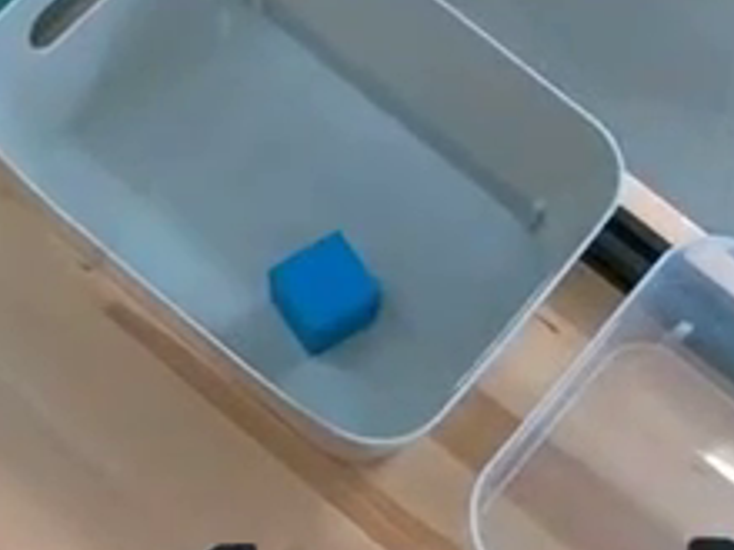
Measured from the camera, the surface at (208, 301) is 0.429 m away.
From where the picture was taken, the surface at (181, 261) is about 0.433 m away.
The surface at (715, 65) lies at roughly 1.523 m from the camera.
The distance of the surface at (161, 205) from the surface at (502, 188) is about 0.136 m.
The distance between the lens and the surface at (98, 451) is 0.403 m.
In the real scene, the surface at (98, 451) and the surface at (715, 65) are separated by 1.310 m, point to point.
In this image, the depth of the surface at (161, 205) is roughly 0.441 m.
